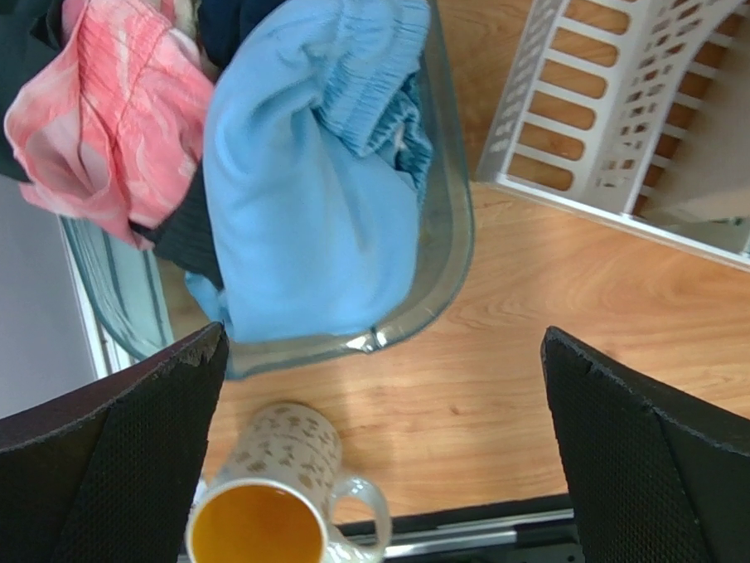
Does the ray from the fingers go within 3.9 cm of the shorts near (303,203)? No.
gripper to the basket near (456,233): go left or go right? Right, no doubt.
